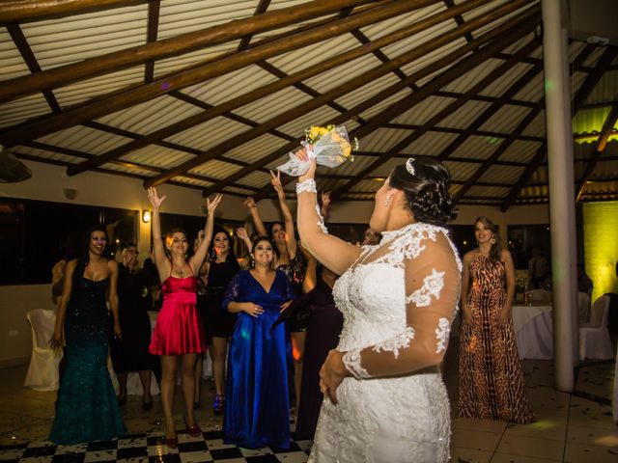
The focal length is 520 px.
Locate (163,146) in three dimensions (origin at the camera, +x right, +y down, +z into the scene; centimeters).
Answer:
(-254, -149, 913)

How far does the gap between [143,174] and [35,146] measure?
2.64m

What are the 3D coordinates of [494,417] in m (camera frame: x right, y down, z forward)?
(1.54, 1.54, 4.32)

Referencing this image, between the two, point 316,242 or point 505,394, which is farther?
point 505,394

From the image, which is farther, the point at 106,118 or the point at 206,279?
the point at 106,118

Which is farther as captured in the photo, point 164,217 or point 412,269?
point 164,217

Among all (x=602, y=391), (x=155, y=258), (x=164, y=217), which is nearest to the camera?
(x=155, y=258)

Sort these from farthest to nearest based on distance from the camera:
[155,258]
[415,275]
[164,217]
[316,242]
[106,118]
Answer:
[164,217] → [106,118] → [155,258] → [316,242] → [415,275]

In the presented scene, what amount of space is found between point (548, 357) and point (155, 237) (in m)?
5.56

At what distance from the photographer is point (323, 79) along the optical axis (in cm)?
805

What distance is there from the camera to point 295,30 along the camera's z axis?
20.5 ft

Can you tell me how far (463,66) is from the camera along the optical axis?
850 centimetres

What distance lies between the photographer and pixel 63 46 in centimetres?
533

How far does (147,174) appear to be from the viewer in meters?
10.2

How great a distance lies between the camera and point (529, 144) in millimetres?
12742

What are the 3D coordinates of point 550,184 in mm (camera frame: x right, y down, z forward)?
(2556, -495, 5523)

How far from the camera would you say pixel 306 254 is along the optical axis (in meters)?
3.97

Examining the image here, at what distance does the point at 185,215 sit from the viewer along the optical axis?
11.6 metres

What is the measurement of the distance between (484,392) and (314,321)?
170 cm

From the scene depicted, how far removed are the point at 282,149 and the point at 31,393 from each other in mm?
6434

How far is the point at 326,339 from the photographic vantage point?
143 inches

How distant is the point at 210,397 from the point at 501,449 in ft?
9.15

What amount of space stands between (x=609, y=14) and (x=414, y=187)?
19.1 ft
